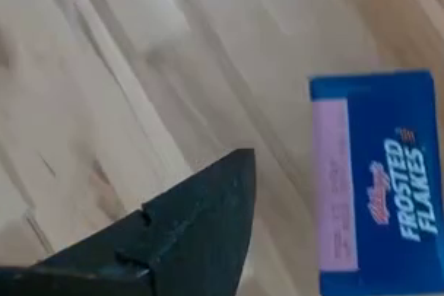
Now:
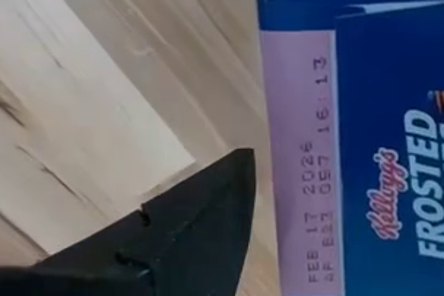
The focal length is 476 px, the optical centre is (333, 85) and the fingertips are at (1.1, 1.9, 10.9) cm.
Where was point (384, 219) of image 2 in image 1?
[378, 209]
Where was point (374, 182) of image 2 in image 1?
[371, 184]
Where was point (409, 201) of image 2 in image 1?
[392, 197]
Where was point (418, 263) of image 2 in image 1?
[402, 243]
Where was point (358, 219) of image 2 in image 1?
[363, 209]
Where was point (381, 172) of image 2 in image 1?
[374, 177]
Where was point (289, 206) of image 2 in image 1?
[322, 199]
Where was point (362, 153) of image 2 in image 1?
[363, 166]
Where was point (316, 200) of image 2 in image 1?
[338, 195]
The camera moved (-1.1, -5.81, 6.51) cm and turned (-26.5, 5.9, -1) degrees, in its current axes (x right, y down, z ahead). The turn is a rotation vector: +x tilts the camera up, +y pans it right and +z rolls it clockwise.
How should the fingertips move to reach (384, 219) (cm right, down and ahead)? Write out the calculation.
Match in image 1: (378, 209)
Lens distortion: small
Corrected for the turn = (378, 209) rotated by (26.5, -5.9, 1) degrees = (328, -15)
Shift in y = -15 − 219 = -234 px
Pixels from centre = -15 − 85 = -100 px
Depth = (focal length × move down − pixels from centre × move ahead) / shift = (476 × (-5.81) − (-100) × 6.51) / (-234) = (-2765.56 − (-651)) / (-234) = -2114.56 / (-234) = 9.0 cm
Right of the camera = (x − centre x) × depth / focal length = (384 − 333) × 9.0 / 476 = 1.0 cm
Down from the camera = (y − centre y) × depth / focal length = (219 − 85) × 9.0 / 476 = 2.5 cm
Offset = (right, down, depth) − fingertips = (1.0, 2.5, 9.0) − (1.1, 1.9, 10.9) = (-0.1, 0.6, -1.9) cm
If I closed now, would that point be between the fingertips? yes
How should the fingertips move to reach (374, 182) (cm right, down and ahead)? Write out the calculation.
Match in image 1: (371, 184)
Lens distortion: small
Corrected for the turn = (371, 184) rotated by (26.5, -5.9, 1) degrees = (321, -40)
Shift in y = -40 − 182 = -222 px
Pixels from centre = -40 − 85 = -125 px
Depth = (focal length × move down − pixels from centre × move ahead) / shift = (476 × (-5.81) − (-125) × 6.51) / (-222) = (-2765.56 − (-813.75)) / (-222) = -1951.81 / (-222) = 8.8 cm
Right of the camera = (x − centre x) × depth / focal length = (374 − 333) × 8.8 / 476 = 0.8 cm
Down from the camera = (y − centre y) × depth / focal length = (182 − 85) × 8.8 / 476 = 1.8 cm
Offset = (right, down, depth) − fingertips = (0.8, 1.8, 8.8) − (1.1, 1.9, 10.9) = (-0.3, -0.1, -2.1) cm
If I closed now, would that point be between the fingertips? yes
